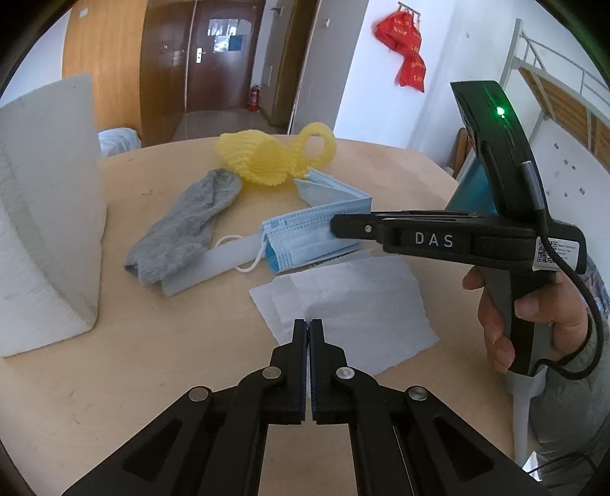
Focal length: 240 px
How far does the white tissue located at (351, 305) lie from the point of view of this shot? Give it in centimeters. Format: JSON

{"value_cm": 15.6}

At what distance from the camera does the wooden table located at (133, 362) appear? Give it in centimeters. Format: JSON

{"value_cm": 10.8}

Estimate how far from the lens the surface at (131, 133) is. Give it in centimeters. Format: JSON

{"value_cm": 90.7}

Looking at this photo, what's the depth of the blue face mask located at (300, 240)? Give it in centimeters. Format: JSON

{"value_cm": 17.0}

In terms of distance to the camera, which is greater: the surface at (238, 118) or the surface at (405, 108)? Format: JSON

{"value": "surface at (238, 118)"}

